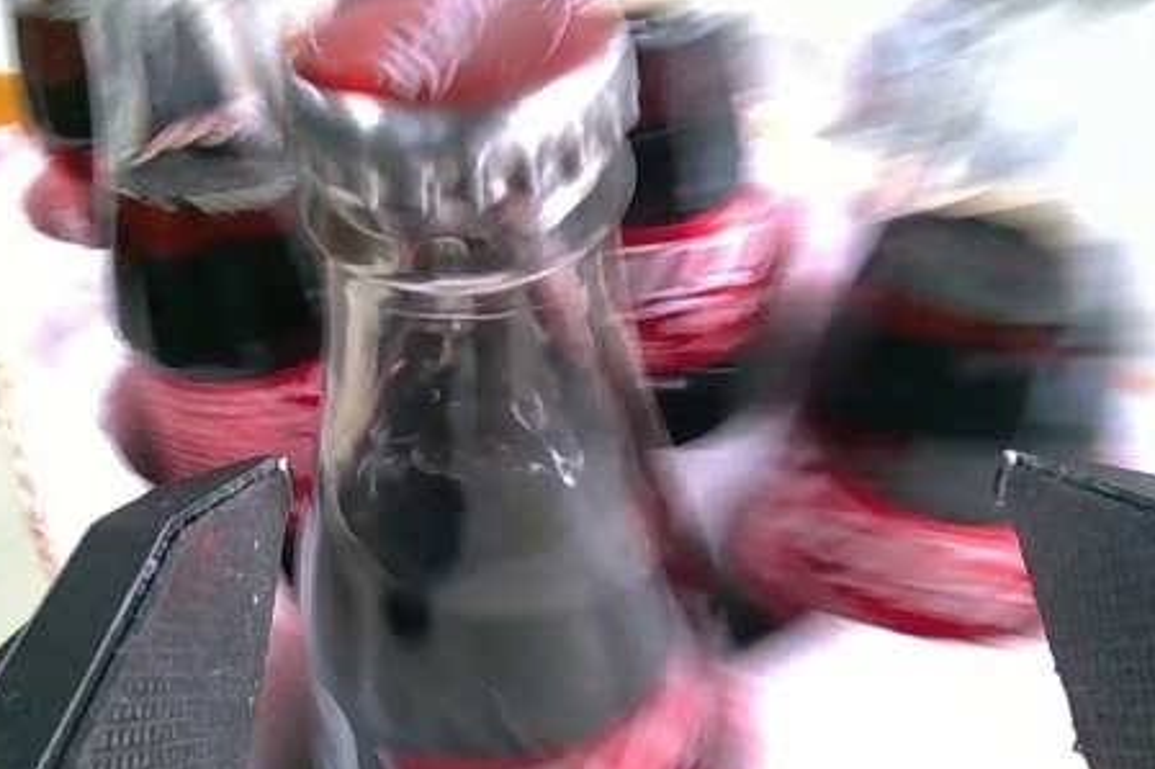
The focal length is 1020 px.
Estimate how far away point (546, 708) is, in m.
0.112
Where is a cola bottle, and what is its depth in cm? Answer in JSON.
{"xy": [510, 633], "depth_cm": 10.9}
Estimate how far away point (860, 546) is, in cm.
14.2
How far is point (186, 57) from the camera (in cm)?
14.9
